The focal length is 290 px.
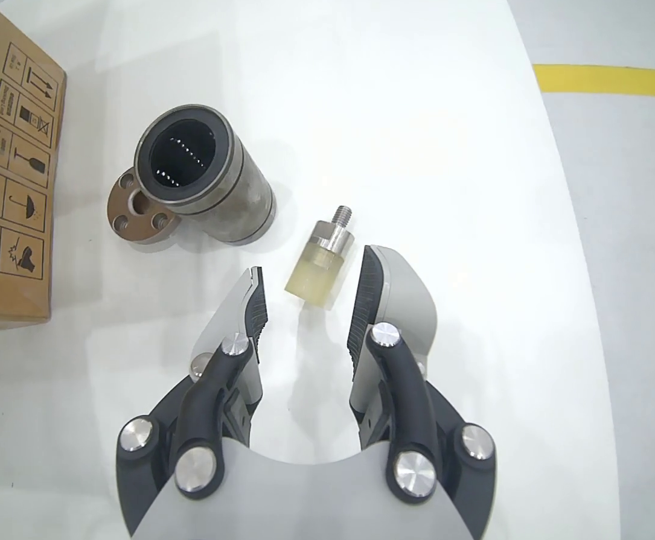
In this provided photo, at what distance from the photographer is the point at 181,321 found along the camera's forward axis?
0.198 m

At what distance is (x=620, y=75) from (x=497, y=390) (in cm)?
115.0

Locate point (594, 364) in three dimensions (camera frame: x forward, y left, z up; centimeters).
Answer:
(16.2, -14.3, -5.1)

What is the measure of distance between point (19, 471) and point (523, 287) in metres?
0.369

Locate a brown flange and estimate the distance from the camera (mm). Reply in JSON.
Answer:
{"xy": [134, 214], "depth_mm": 187}

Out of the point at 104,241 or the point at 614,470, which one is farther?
the point at 104,241

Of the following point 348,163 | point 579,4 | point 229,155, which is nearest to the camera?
point 229,155

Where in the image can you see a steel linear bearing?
(203, 171)

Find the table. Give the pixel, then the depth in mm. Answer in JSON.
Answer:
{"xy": [410, 116], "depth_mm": 197}

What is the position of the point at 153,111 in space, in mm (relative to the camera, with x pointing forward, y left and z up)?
(227, 144, 128)

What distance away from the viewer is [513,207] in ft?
0.589

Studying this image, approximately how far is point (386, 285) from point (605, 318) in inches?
35.91

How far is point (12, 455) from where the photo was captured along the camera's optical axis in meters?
0.201

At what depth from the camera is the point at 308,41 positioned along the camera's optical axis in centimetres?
21.7

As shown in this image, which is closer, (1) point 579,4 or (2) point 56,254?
(2) point 56,254

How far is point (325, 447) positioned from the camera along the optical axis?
0.577 ft

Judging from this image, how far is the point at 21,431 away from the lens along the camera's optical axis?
20.3cm

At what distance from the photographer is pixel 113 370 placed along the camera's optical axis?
199 millimetres

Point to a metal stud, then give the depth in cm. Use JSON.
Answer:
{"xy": [323, 256], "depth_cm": 16.9}

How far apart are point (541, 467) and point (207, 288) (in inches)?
8.47

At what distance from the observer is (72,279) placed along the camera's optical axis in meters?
0.214
